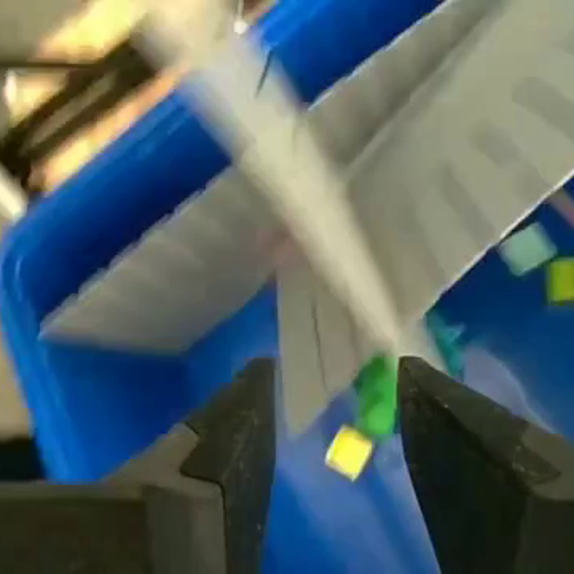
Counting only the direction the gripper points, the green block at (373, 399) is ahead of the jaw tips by 27.2 centimetres.
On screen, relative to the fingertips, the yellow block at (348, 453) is lower.
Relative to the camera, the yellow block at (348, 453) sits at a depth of 46.2 centimetres.
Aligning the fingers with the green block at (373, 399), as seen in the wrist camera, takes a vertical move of 18.1 centimetres down.
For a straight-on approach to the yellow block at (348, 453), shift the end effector 4.0 centimetres right and 24.6 centimetres down.
